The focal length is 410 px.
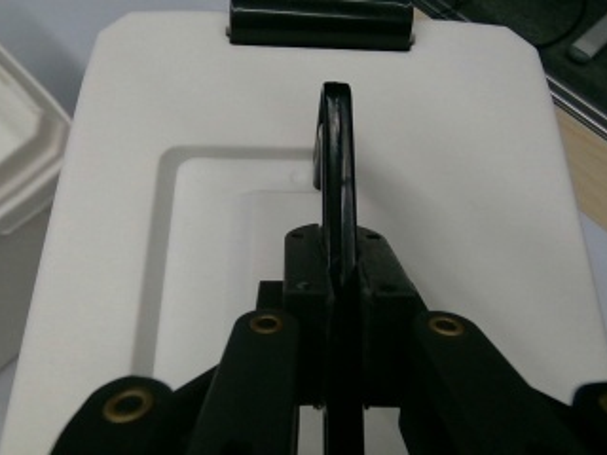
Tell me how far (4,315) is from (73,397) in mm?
173

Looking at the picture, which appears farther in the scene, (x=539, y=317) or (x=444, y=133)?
(x=444, y=133)

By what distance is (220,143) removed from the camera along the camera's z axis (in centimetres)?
13.3

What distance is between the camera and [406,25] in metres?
0.149

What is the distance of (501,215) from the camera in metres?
0.128

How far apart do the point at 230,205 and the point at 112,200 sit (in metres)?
0.034

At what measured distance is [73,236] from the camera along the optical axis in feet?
0.365

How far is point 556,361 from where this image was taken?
0.105 metres

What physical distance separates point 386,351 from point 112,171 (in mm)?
96

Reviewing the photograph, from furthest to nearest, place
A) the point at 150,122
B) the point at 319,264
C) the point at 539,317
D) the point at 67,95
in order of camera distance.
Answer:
the point at 67,95 → the point at 150,122 → the point at 539,317 → the point at 319,264

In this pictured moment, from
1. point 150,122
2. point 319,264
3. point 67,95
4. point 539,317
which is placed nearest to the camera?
point 319,264

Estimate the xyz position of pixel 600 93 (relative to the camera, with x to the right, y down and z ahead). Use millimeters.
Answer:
(864, -390, 1223)

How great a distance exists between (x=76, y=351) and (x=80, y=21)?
381 millimetres

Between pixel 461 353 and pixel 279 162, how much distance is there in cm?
9.3

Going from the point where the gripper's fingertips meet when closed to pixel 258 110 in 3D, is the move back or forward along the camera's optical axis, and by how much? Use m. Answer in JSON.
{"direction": "forward", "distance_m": 0.028}

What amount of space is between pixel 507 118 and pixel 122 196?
0.433ft

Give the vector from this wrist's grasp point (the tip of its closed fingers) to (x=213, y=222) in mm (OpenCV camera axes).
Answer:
(-33, -8, 13)

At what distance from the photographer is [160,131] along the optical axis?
0.435 feet

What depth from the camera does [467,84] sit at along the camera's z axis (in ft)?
0.506

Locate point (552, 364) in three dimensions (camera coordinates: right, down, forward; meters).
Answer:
(0.062, 0.034, 0.104)

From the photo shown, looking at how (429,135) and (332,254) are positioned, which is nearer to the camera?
(332,254)

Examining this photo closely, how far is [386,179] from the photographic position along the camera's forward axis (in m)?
0.131

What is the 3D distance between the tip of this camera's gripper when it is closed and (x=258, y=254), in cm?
1.9

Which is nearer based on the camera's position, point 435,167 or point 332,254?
point 332,254

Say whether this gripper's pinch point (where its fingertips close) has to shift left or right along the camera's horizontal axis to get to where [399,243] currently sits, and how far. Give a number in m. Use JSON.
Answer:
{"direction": "right", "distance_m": 0.023}

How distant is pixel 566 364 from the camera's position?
105 mm

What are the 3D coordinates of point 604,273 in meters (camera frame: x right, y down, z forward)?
(0.215, 0.033, 0.300)
